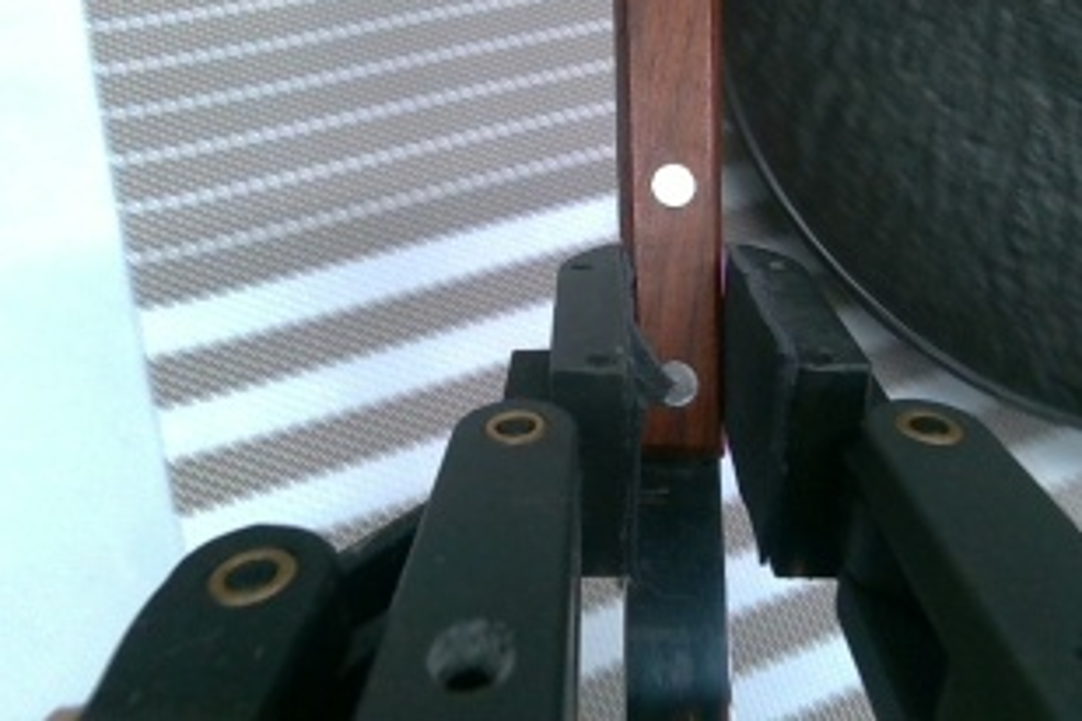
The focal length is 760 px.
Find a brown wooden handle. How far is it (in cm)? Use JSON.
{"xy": [667, 57], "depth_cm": 9.6}
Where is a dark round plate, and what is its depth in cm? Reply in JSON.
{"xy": [1034, 54], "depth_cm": 21.3}
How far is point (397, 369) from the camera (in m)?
0.17
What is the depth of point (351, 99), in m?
0.19
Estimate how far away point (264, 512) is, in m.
0.16
